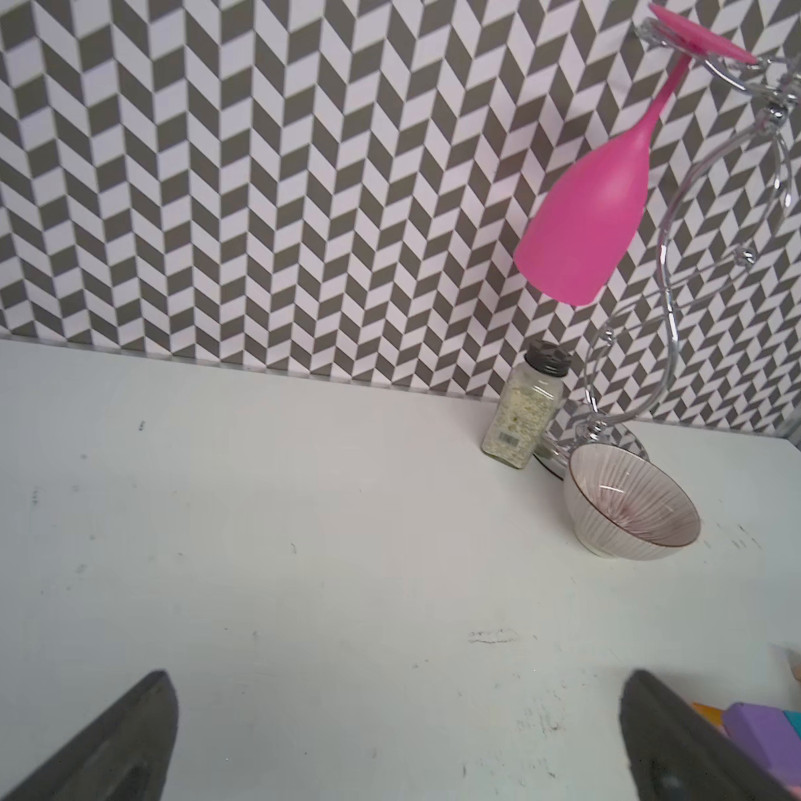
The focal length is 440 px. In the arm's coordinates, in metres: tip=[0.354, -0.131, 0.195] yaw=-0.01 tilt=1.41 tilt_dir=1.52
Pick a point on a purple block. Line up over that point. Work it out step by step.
Purple block: at (760, 729)
Going straight down, the gripper lands: below the picture
Offset right in the picture ≈ 0.221 m
Offset up in the picture ≈ 0.056 m
Picture right, in the arm's axes = (cos(yaw), sin(yaw)) = (cos(-0.01), sin(-0.01)) = (1.000, -0.010)
Picture up, in the arm's axes = (-sin(yaw), cos(yaw)) = (0.010, 1.000)
Move = offset right · picture right + offset up · picture up = 0.221 · (1.000, -0.010) + 0.056 · (0.010, 1.000) = (0.222, 0.054) m
Target = tip + move = (0.354, -0.131) + (0.222, 0.054) = (0.576, -0.077) m
Distance to move = √(0.222² + 0.054²) = 0.228 m
Lined up already (within 0.02 m)? 0.228 ≥ 0.02, so no
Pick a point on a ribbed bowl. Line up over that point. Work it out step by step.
Ribbed bowl: at (635, 515)
Going straight down, the gripper lands: below the picture
Offset right in the picture ≈ 0.274 m
Offset up in the picture ≈ 0.256 m
Picture right, in the arm's axes = (cos(yaw), sin(yaw)) = (cos(-0.01), sin(-0.01)) = (1.000, -0.010)
Picture up, in the arm's axes = (-sin(yaw), cos(yaw)) = (0.010, 1.000)
Move = offset right · picture right + offset up · picture up = 0.274 · (1.000, -0.010) + 0.256 · (0.010, 1.000) = (0.277, 0.253) m
Target = tip + move = (0.354, -0.131) + (0.277, 0.253) = (0.631, 0.122) m
Distance to move = √(0.277² + 0.253²) = 0.375 m
Lined up already (within 0.02 m)? 0.375 ≥ 0.02, so no
